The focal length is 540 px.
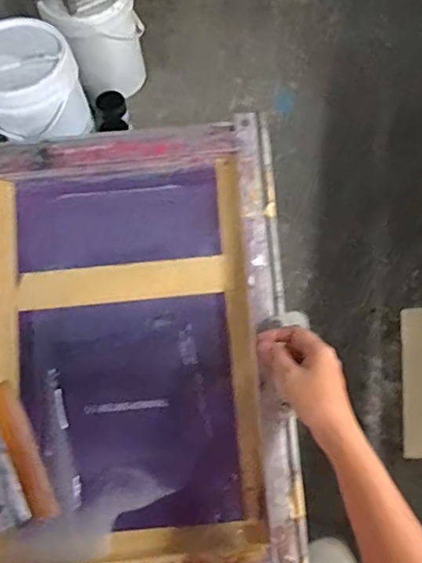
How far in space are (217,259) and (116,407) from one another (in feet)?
0.713

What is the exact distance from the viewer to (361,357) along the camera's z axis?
1568 millimetres

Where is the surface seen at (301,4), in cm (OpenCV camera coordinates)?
(37.8, -114.1, 224.2)

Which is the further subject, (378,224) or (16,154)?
(378,224)

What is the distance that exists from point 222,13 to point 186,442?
211.0cm

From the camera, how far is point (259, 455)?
627 millimetres

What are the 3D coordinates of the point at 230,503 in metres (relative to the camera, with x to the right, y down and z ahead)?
(0.023, 0.260, 0.625)

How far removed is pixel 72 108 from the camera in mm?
1725

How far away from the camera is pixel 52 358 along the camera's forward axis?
0.681 metres

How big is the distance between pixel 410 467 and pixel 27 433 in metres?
1.143

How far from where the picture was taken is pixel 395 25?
79.32 inches

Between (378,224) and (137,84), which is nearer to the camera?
(378,224)

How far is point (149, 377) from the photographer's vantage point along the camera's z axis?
2.208 ft

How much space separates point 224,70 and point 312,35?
1.349 feet

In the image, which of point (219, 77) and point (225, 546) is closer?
point (225, 546)

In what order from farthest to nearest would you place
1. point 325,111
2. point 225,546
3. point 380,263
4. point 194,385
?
point 325,111, point 380,263, point 194,385, point 225,546

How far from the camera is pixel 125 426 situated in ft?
2.178

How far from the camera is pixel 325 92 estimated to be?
2029 mm

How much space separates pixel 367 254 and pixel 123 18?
109.9 centimetres

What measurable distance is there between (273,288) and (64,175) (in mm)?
299

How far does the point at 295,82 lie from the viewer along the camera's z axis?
2068mm

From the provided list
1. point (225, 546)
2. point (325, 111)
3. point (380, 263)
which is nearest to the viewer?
point (225, 546)

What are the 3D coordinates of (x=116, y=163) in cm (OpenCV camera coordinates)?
(-11.6, -14.7, 70.7)
